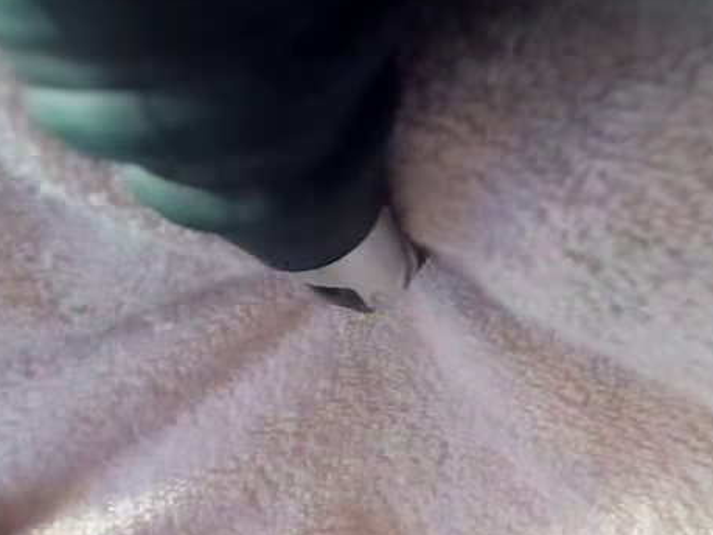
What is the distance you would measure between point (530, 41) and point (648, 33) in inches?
0.81

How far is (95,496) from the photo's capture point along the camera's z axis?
11.2 cm

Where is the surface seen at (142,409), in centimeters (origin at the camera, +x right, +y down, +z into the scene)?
(-4.6, 3.1, 10.9)

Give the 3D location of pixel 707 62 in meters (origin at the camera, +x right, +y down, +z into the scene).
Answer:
(0.063, -0.036, 0.076)

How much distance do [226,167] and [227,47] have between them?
0.017 m

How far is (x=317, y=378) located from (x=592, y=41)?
0.089 meters

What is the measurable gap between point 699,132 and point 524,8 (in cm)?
4.0

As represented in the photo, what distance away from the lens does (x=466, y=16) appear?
8.1 centimetres

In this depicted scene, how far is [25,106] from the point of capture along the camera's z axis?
10.6 cm

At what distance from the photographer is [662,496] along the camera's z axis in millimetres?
93

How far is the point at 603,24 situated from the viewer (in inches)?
3.10

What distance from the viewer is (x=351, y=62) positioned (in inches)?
2.47

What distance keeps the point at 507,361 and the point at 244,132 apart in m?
0.067

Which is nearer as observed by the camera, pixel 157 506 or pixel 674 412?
pixel 674 412

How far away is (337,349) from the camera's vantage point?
0.106 m

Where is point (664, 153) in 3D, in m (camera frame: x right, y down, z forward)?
(0.059, -0.022, 0.083)

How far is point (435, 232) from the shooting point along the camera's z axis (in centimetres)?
9.2

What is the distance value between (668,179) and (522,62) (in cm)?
3.6

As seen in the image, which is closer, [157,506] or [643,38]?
[643,38]

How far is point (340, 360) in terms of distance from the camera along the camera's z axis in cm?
10.7

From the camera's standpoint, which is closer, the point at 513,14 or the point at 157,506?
the point at 513,14
